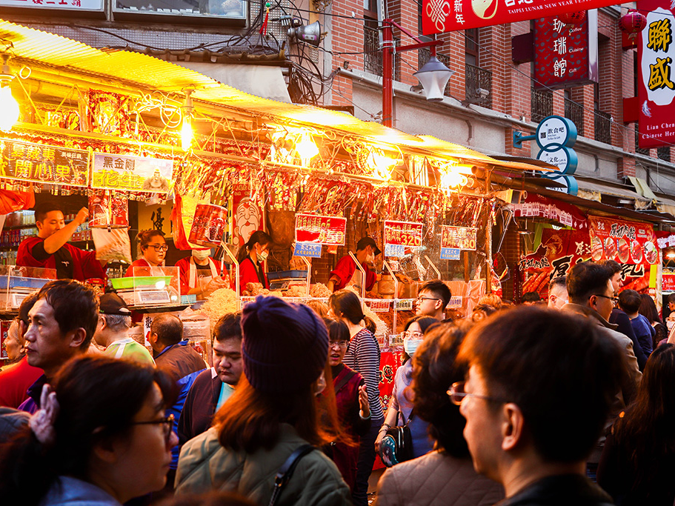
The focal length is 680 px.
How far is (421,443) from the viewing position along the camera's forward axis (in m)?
3.36

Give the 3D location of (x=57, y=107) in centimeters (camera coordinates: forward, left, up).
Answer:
(581, 236, 122)

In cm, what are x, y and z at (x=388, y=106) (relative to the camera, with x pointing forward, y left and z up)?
(1003, -75, 216)

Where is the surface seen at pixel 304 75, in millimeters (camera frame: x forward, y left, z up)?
(9881, 481, 2561)

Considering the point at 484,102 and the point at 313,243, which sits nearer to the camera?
the point at 313,243

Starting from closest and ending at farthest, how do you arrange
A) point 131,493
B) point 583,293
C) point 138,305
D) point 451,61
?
point 131,493 < point 583,293 < point 138,305 < point 451,61

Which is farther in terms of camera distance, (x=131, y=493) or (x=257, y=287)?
(x=257, y=287)

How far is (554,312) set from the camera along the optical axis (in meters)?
1.65

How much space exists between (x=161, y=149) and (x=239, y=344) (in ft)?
10.4

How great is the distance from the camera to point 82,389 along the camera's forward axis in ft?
6.11

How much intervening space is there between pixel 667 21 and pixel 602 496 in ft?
52.7

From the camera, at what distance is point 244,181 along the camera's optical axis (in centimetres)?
708

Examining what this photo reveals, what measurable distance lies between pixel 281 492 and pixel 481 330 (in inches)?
37.0

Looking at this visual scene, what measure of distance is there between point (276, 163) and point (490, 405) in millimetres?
5597

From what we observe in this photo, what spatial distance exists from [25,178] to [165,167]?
1.18 m

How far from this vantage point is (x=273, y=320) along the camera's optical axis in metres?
2.37

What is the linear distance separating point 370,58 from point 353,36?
37.2 inches

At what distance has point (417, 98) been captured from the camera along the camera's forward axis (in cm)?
1235

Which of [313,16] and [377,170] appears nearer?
[377,170]

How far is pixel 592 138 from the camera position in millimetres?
17522

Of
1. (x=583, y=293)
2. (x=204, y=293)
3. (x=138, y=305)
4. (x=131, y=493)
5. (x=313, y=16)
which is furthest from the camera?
(x=313, y=16)

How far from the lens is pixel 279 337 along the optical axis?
2355mm

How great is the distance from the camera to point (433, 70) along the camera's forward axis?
9611mm
